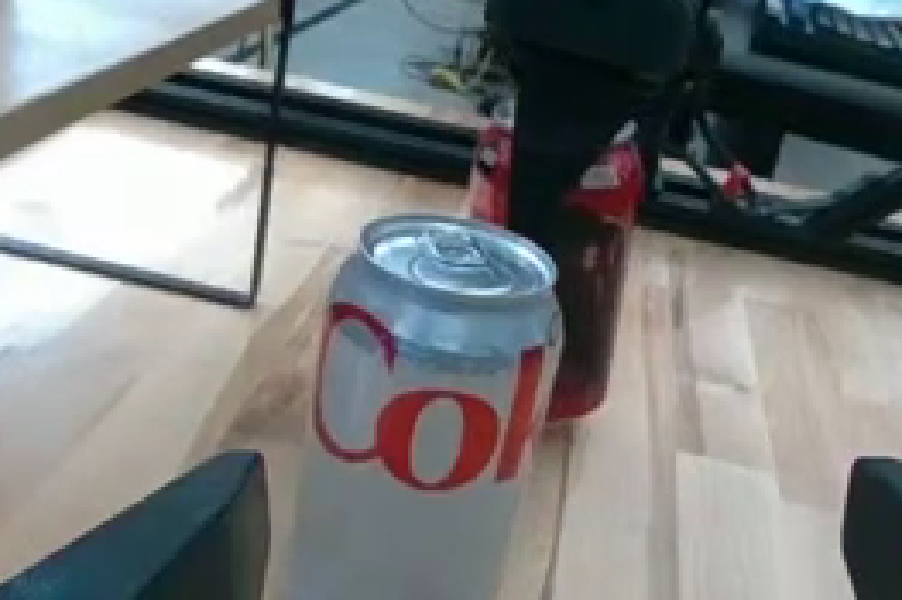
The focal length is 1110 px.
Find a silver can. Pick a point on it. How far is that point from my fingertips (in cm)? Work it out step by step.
Where the fingertips would meet: pixel (561, 503), depth ≈ 11.0 cm
Silver can: pixel (423, 444), depth ≈ 28.9 cm
Ahead = object depth - fingertip depth = 28.9 - 11.0 = 17.9 cm
Right of the fingertips ≈ -1.9 cm
Down from the fingertips ≈ 1.6 cm
Total distance = √(ahead² + right² + down²) = √(17.9² + (-1.9)² + 1.6²) = 18.1 cm
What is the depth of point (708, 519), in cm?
43.4
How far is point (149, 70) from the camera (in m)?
0.352
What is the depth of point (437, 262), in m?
0.291
